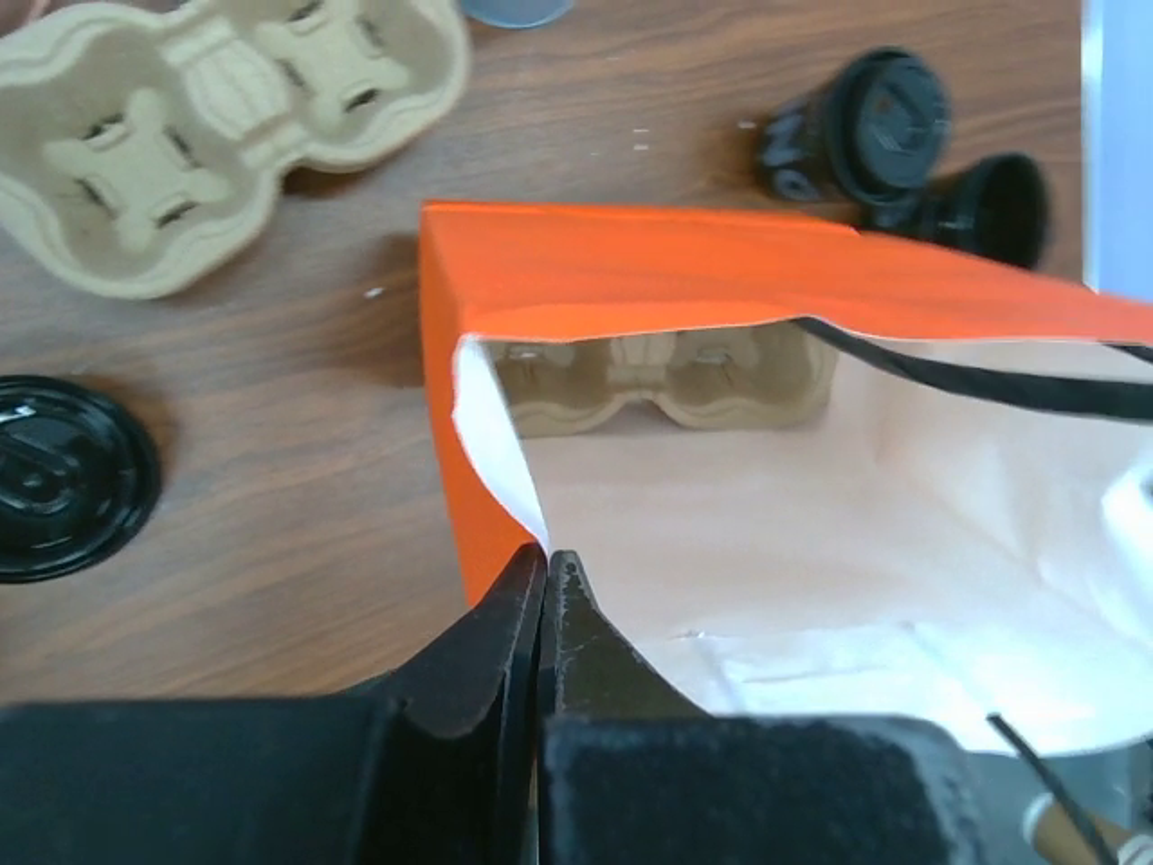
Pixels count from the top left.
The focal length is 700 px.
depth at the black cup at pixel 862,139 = 15 in
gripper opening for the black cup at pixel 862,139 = 4 in
